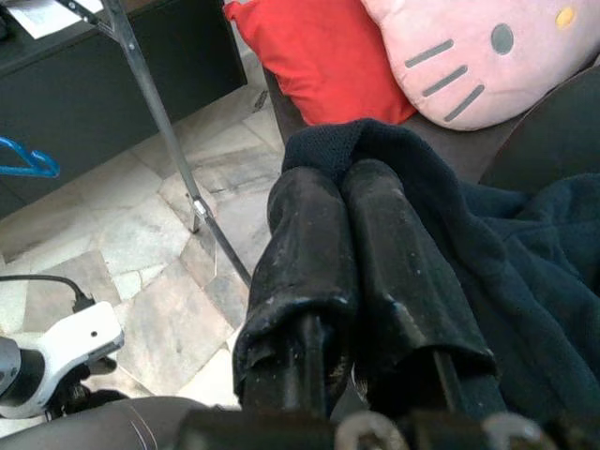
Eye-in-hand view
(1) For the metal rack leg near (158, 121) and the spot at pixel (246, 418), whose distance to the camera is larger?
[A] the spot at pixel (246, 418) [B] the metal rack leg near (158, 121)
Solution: [B]
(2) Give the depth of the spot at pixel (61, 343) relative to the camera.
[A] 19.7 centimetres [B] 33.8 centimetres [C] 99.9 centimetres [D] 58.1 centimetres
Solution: [B]
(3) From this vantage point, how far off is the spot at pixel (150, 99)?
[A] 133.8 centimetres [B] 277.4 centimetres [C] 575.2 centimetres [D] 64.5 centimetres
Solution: [D]
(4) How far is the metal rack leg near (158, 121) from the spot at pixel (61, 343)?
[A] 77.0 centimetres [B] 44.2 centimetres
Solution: [B]
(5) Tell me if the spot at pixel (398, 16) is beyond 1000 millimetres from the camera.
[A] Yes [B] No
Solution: [B]
